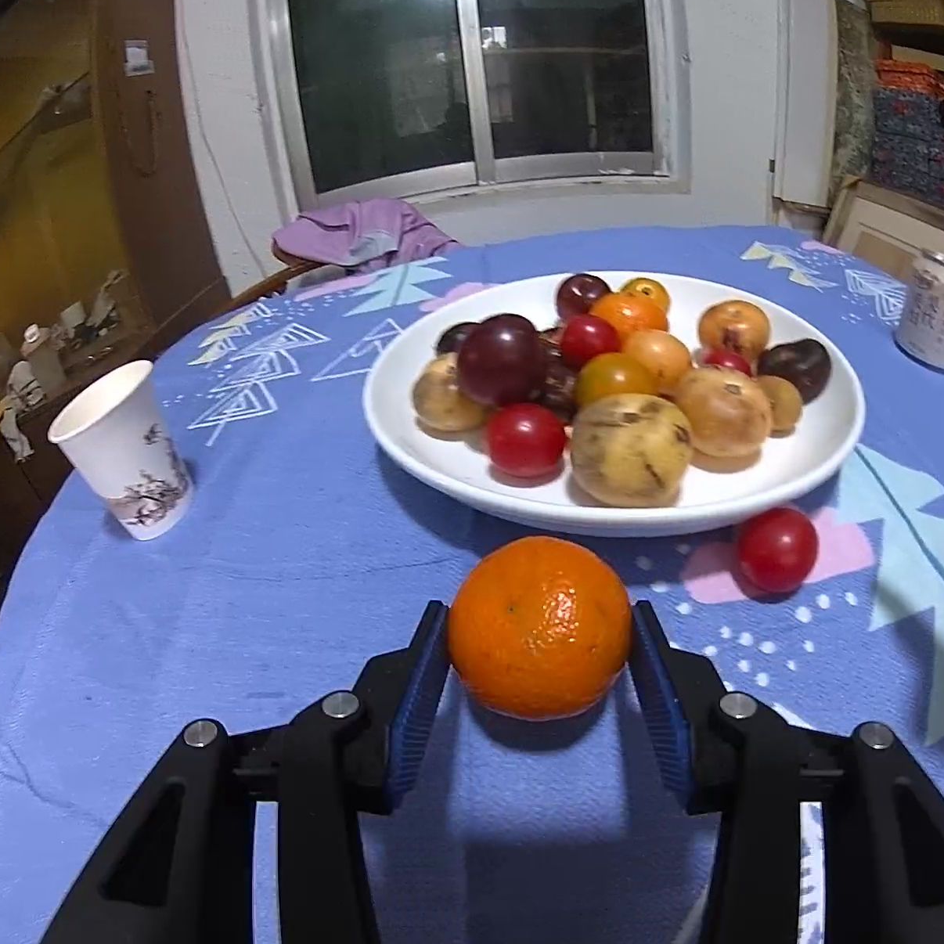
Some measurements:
Which half of a mirrored copy of this photo contains the paper cup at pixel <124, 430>, right or left? -> right
Which way should the camera pan to bring the paper cup to the centre of the view, right or left? -> left
Ignoring the half of the frame that the part of the white plate at pixel <729, 504> is missing from, which half remains to look at, right or left? -> right
